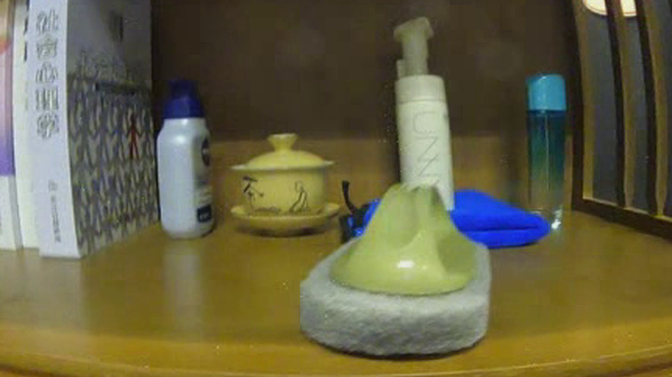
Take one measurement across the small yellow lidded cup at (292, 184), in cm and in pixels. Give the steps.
Physical size: about 7.5 cm
Endpoints: (235, 184), (330, 184)
Size in pixels = 330 - 235 = 95 px
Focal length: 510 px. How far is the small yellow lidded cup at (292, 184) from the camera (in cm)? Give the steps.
Depth = focal length * physical size / size in pixels = 510 * 7.5 / 95 = 40.3 cm
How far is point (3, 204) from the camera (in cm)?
36.5
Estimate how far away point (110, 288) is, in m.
0.264
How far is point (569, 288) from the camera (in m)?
0.221
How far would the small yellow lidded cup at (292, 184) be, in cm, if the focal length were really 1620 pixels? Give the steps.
Depth = focal length * physical size / size in pixels = 1620 * 7.5 / 95 = 127.9 cm
